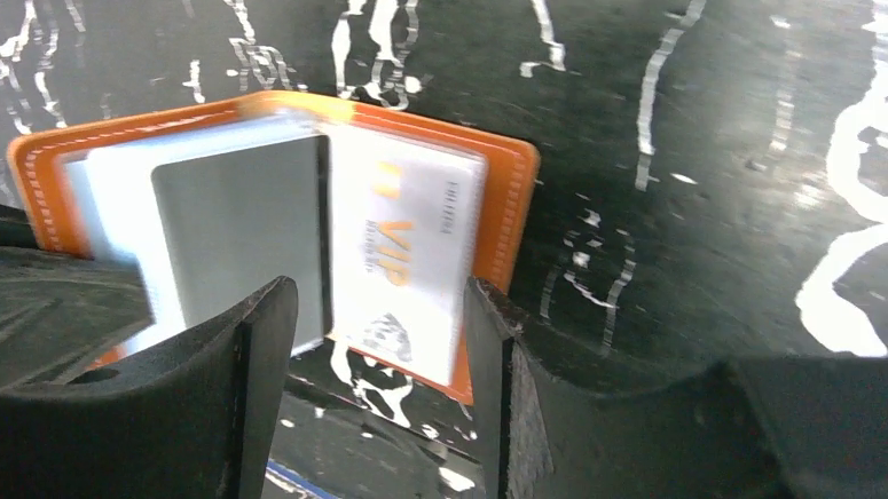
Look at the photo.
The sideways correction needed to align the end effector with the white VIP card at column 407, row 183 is 0.4 in to the right.
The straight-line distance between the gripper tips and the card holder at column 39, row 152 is 3.7 in.
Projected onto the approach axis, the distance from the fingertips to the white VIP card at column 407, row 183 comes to 0.9 in.
